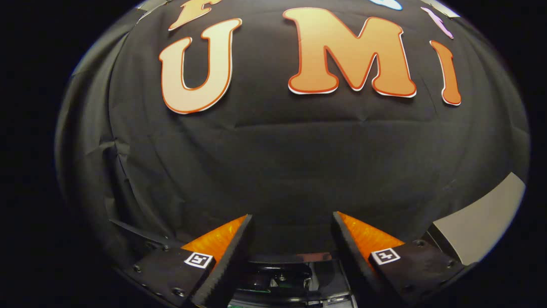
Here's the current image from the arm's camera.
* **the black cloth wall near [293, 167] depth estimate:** 15.9 in
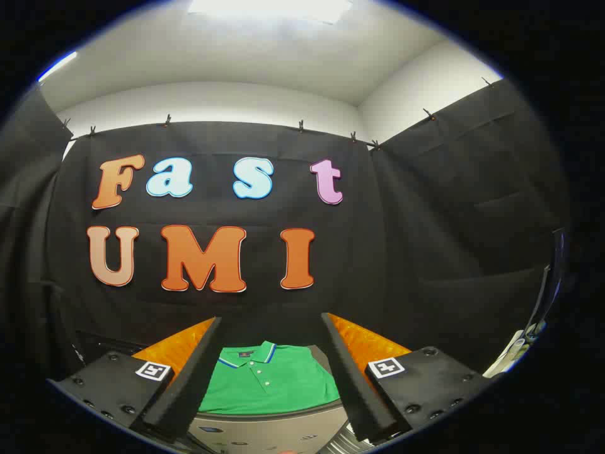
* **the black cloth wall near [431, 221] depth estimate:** 38.1 in
